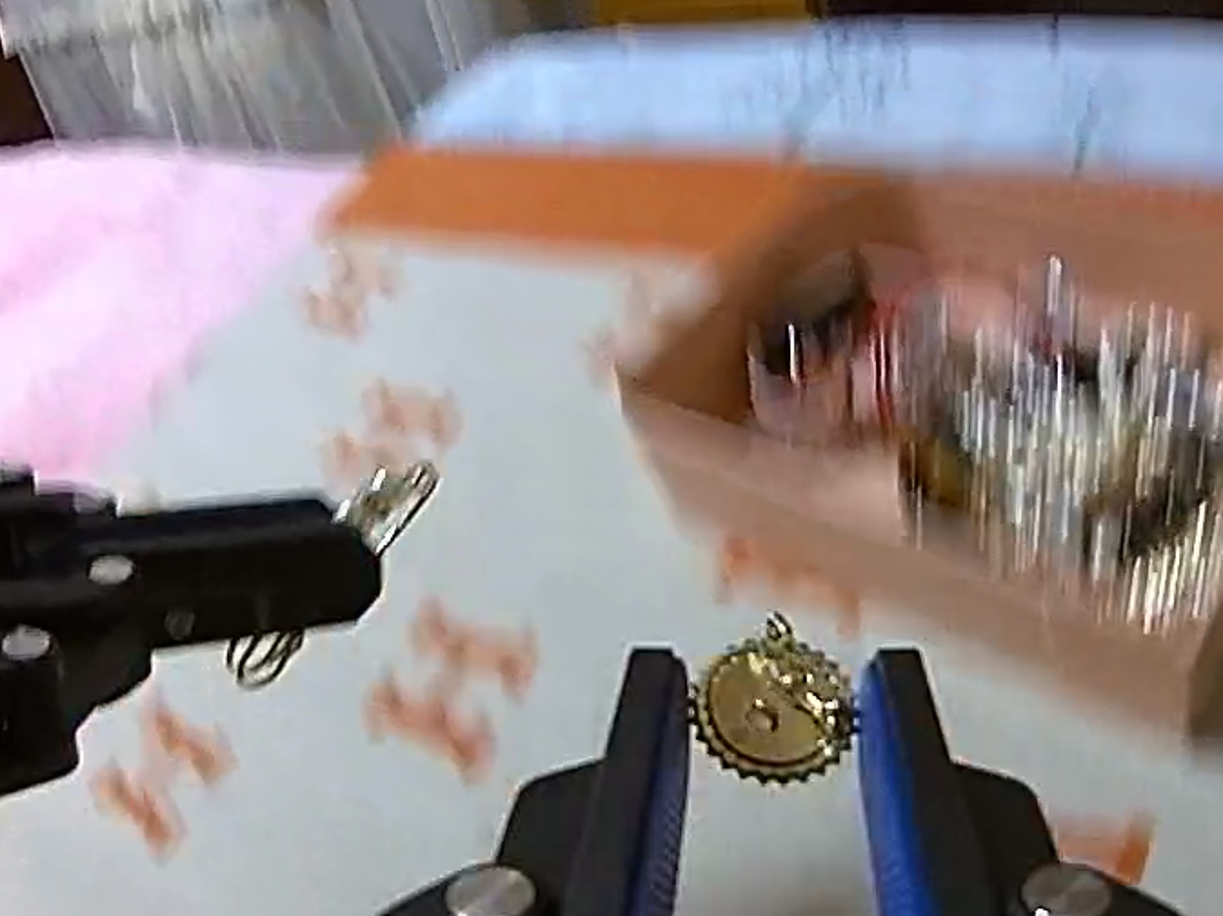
[request] How broad is the round gold pendant @ (x=771, y=711) in cm? Round it. Leave out the unit.
[reply] 2
